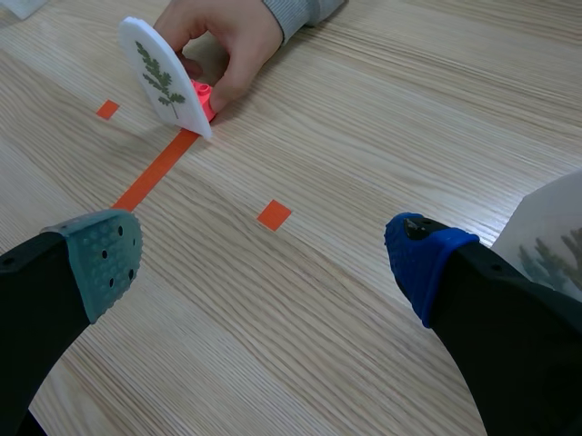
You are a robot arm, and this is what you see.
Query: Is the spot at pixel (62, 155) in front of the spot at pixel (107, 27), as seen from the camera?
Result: Yep
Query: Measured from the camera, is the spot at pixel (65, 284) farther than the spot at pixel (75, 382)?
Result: Nope
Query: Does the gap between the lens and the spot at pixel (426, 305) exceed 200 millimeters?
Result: Nope
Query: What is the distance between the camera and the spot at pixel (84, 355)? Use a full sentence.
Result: Measured from the camera, the spot at pixel (84, 355) is 252 millimeters away.
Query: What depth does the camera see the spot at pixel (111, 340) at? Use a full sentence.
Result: The spot at pixel (111, 340) is at a depth of 253 millimeters.
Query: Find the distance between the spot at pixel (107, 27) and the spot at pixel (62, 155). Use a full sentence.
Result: Going straight from the spot at pixel (107, 27) to the spot at pixel (62, 155) covers 183 millimeters.
